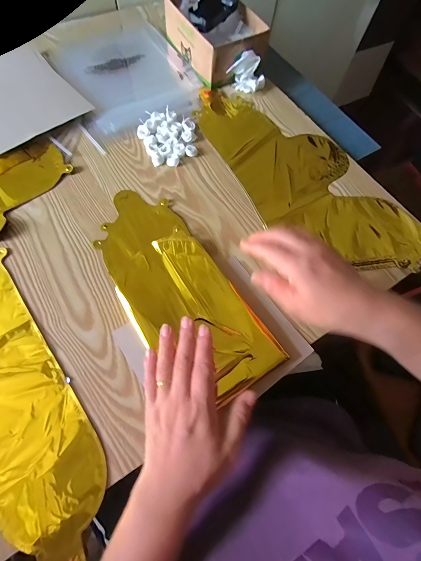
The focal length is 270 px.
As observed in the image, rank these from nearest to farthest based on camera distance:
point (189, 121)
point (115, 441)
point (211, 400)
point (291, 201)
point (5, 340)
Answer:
point (211, 400)
point (115, 441)
point (5, 340)
point (291, 201)
point (189, 121)

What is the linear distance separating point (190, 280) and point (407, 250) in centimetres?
32.9

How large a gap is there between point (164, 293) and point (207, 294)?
57 millimetres

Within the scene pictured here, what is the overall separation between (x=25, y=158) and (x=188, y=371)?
43.9cm

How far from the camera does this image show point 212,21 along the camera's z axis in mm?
511

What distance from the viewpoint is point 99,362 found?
325 millimetres

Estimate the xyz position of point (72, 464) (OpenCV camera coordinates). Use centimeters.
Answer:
(-14.1, 19.0, 28.0)

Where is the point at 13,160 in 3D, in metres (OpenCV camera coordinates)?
(-0.318, -0.193, 0.439)

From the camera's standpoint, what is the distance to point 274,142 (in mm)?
478

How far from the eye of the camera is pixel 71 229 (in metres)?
0.393

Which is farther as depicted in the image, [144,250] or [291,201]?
[291,201]

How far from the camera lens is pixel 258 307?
34.8 centimetres

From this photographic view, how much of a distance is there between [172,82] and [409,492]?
66.5cm

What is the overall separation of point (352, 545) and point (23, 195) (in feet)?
1.738

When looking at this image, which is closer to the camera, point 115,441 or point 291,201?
point 115,441

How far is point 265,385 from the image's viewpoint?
1.033 ft

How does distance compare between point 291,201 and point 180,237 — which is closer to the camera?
point 180,237

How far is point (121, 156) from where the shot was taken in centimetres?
45.2

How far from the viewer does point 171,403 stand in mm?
257

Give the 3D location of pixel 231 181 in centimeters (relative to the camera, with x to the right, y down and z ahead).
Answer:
(3.4, -16.1, 44.3)

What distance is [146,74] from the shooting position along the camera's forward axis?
532 mm

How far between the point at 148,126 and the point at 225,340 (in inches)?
15.26

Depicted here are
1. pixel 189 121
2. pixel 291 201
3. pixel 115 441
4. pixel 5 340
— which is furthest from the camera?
pixel 189 121
